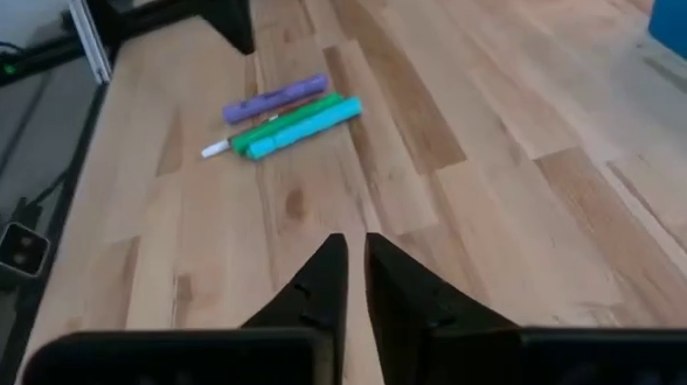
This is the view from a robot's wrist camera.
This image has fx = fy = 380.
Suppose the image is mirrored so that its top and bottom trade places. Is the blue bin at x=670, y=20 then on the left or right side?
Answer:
Right.
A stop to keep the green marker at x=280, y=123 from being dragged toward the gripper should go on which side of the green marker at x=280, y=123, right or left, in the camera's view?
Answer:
Right.
